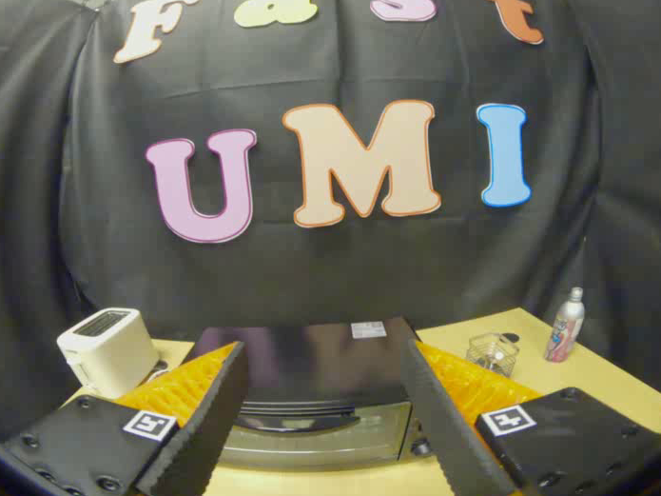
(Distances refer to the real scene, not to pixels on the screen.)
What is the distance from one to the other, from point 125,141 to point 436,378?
0.920 metres

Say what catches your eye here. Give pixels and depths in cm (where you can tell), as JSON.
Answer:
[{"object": "handle", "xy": [298, 420], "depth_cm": 27.7}, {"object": "dark toaster oven", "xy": [315, 374], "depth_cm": 35.7}, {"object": "white pop-up toaster", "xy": [106, 350], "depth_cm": 45.0}, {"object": "knob", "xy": [420, 446], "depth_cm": 30.7}, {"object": "small clear glass container", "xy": [493, 353]}, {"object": "slim bottle", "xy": [565, 327], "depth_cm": 48.9}]

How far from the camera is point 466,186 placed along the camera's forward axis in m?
0.737

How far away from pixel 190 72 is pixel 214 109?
6.34 inches

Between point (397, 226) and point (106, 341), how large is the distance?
0.715 m

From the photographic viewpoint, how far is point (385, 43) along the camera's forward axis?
64.4cm

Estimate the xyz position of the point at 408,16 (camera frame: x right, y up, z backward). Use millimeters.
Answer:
(225, 746, -626)

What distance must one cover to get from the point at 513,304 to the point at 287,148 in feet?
2.675

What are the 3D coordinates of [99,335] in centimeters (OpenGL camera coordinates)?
(-46.6, -21.6, -48.1)

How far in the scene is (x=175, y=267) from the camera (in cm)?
76.3

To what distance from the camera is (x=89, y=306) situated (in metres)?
0.785

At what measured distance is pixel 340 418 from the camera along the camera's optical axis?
0.916 feet

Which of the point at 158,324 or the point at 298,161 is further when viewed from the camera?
the point at 158,324

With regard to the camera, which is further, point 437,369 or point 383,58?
point 383,58

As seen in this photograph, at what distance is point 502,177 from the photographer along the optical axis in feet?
2.405

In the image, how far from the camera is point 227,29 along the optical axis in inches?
24.26

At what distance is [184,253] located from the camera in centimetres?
75.5

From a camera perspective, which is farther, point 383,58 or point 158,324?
point 158,324
